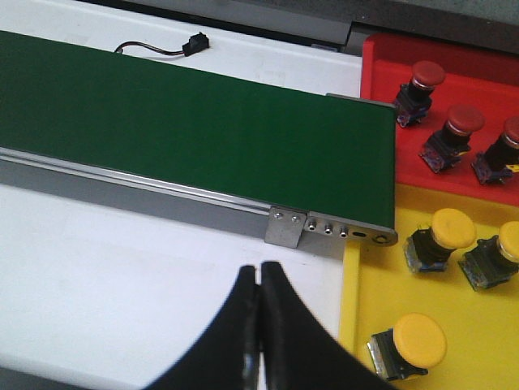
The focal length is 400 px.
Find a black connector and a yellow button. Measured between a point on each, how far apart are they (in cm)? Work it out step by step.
Black connector: at (199, 42), depth ~ 55.6 cm
Yellow button: at (418, 337), depth ~ 28.9 cm
Difference across the image ~ 36.4 cm
Depth difference = 55.6 - 28.9 = 26.7 cm
Distance = sqrt(difference across the image**2 + depth difference**2) = sqrt(36.4**2 + 26.7**2) = 45.1 cm
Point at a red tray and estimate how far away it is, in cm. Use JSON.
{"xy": [482, 80], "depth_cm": 56.7}
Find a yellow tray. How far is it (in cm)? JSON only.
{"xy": [381, 290], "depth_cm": 38.6}
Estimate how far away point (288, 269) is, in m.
0.394
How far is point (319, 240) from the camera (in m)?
0.415
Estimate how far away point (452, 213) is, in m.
0.350
